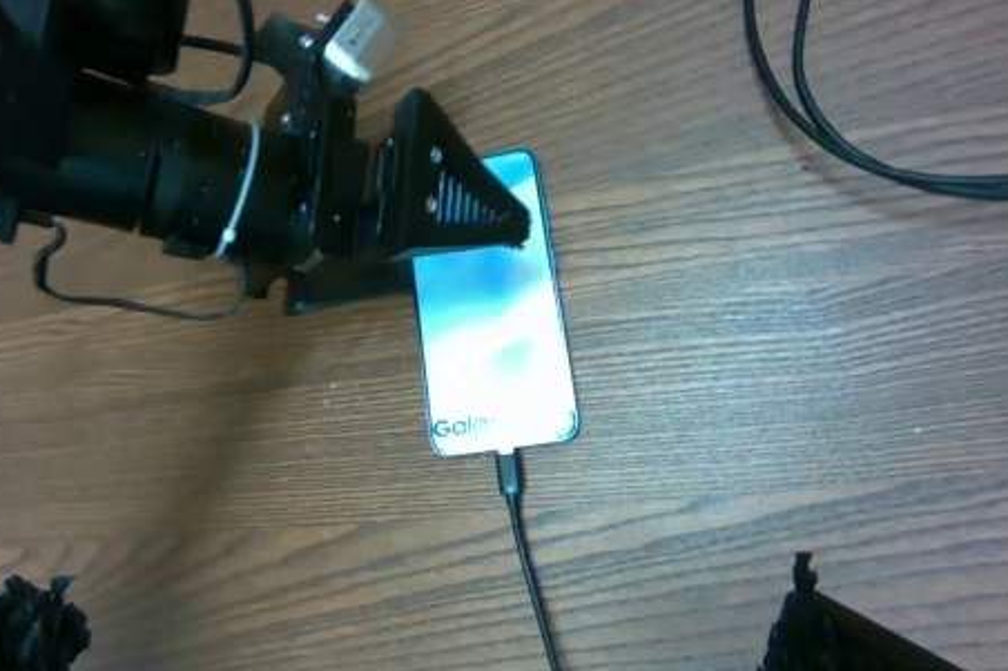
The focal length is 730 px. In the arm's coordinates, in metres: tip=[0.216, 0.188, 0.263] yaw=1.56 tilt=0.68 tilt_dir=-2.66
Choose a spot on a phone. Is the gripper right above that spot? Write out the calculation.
Phone: pixel (502, 406)
Spot straight below the gripper: (627, 517)
Error right in the picture ≈ -0.061 m
Error up in the picture ≈ 0.054 m
Picture right, in the arm's axes = (cos(yaw), sin(yaw)) = (cos(1.56), sin(1.56)) = (0.011, 1.000)
Picture up, in the arm's axes = (-sin(yaw), cos(yaw)) = (-1.000, 0.011)
Move = error right · picture right + error up · picture up = -0.061 · (0.011, 1.000) + 0.054 · (-1.000, 0.011) = (-0.055, -0.060) m
Target = tip + move = (0.216, 0.188) + (-0.055, -0.060) = (0.161, 0.128) m
Distance to move = √((-0.055)² + (-0.060)²) = 0.081 m
Lined up (within 0.02 m)? 0.081 ≥ 0.02, so no
